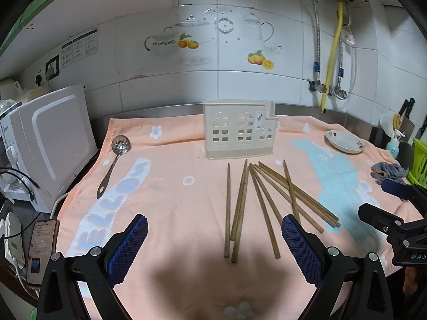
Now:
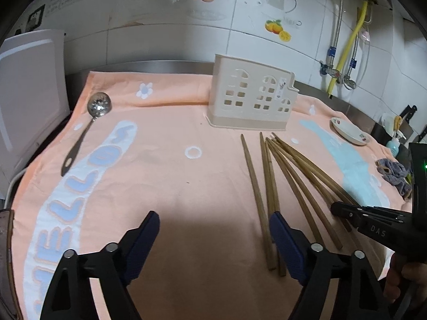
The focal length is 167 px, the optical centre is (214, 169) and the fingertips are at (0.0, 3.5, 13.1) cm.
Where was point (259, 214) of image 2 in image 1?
[226, 223]
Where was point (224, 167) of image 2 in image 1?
[208, 190]
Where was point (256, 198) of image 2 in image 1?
[227, 212]
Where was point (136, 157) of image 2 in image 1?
[148, 186]
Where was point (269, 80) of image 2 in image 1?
[246, 116]
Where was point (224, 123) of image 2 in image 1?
[216, 156]
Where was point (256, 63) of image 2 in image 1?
[232, 104]
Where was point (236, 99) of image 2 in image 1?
[222, 136]
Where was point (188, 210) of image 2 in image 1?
[178, 219]
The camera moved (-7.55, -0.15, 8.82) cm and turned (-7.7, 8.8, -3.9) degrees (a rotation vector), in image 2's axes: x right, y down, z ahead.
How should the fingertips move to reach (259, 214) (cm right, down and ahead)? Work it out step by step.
In image 1: (226, 223)
Lens distortion: small
With the camera's turn undone = (226, 223) rotated by (7.7, -8.8, 3.9) degrees = (197, 199)
Disparity in x = 197 - 259 = -62 px
Pixels from centre = 197 - 214 = -17 px
Depth = (focal length * move right - pixels from centre * move ahead) / disparity = (167 * (-7.55) - (-17) * 8.82) / (-62) = (-1260.85 - (-149.94)) / (-62) = -1110.91 / (-62) = 17.9 cm
Right of the camera: about 5.0 cm
Down from the camera: about 5.1 cm
Offset = (right, down, depth) - fingertips = (5.0, 5.1, 17.9) - (0.0, 3.5, 13.1) = (5.0, 1.6, 4.8) cm
Would closing now pinch that exact spot? no
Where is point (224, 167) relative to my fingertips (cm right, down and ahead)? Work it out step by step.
In image 1: (208, 190)
Lens distortion: small
With the camera's turn undone = (208, 190) rotated by (7.7, -8.8, 3.9) degrees = (181, 166)
Disparity in x = 181 - 224 = -43 px
Pixels from centre = 181 - 214 = -33 px
Depth = (focal length * move right - pixels from centre * move ahead) / disparity = (167 * (-7.55) - (-33) * 8.82) / (-43) = (-1260.85 - (-291.06)) / (-43) = -969.79 / (-43) = 22.6 cm
Right of the camera = (x - centre x) * depth / focal length = (224 - 214) * 22.6 / 167 = 1.4 cm
Down from the camera = (y - centre y) * depth / focal length = (167 - 169) * 22.6 / 167 = -0.3 cm
Offset = (right, down, depth) - fingertips = (1.4, -0.3, 22.6) - (0.0, 3.5, 13.1) = (1.4, -3.8, 9.5) cm
Would closing now pinch that exact spot? no
